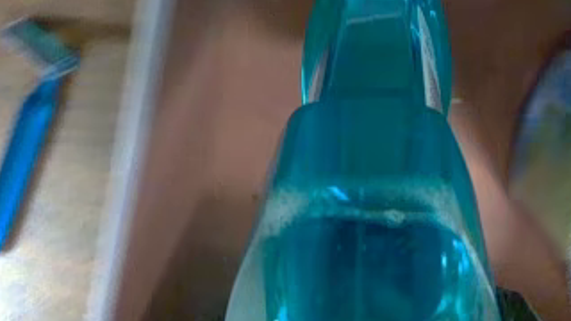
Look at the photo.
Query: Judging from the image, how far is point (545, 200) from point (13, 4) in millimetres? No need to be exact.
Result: Roughly 236 millimetres.
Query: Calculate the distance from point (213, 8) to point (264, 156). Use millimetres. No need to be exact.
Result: Roughly 67 millimetres.
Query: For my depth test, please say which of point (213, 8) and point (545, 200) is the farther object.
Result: Point (213, 8).
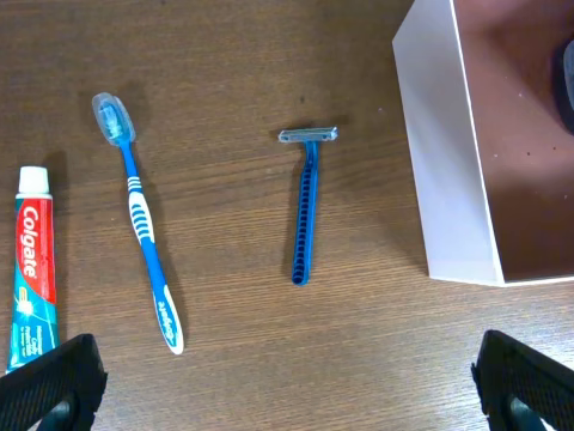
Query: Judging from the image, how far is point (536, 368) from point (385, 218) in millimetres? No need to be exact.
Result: Roughly 223 millimetres.
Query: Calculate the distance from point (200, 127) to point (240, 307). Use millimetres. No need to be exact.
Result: Roughly 137 millimetres.
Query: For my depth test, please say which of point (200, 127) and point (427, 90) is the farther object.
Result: Point (200, 127).
